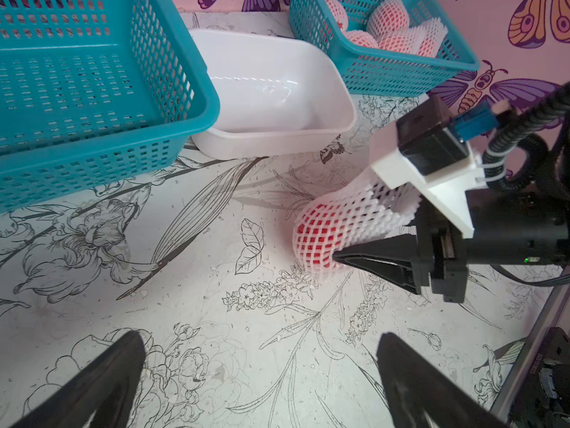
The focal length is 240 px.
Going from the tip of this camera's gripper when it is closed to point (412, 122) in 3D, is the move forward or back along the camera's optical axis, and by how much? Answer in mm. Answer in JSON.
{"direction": "forward", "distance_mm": 51}

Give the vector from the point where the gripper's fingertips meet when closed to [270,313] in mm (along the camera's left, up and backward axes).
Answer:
(9, -55, -174)

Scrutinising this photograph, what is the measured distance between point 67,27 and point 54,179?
0.716 ft

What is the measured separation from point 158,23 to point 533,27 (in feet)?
2.175

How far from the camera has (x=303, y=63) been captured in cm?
39.2

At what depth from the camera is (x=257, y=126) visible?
35.7cm

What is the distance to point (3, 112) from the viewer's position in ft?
0.742

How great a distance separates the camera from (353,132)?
0.445 metres

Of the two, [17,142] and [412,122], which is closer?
[412,122]

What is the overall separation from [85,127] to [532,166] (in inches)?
16.04

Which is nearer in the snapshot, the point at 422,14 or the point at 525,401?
the point at 525,401

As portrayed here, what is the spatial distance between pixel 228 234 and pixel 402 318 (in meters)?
0.254

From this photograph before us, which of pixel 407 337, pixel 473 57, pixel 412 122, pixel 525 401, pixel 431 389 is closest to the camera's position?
pixel 431 389

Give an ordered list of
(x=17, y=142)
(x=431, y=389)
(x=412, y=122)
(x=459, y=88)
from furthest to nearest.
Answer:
(x=459, y=88), (x=17, y=142), (x=412, y=122), (x=431, y=389)

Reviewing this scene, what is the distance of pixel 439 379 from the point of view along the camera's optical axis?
7.3 centimetres

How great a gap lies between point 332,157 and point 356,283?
0.617 ft

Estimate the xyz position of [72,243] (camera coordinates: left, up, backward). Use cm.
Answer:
(20.8, -2.7, -21.5)

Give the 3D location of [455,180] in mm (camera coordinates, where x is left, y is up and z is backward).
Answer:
(-112, 21, -171)

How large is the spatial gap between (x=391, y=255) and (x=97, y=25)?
42.4 cm

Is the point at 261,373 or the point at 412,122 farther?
the point at 261,373

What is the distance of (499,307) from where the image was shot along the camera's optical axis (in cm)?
42.0

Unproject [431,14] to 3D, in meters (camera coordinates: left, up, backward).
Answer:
(-0.319, 0.410, -0.553)

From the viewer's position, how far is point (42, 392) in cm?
17.3

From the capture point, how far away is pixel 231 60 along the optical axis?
1.124 feet

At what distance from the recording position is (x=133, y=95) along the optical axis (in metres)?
0.294

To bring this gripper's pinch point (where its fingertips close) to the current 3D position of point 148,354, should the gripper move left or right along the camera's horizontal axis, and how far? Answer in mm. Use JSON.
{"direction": "left", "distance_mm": 116}

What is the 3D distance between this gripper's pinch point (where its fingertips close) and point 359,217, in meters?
0.152
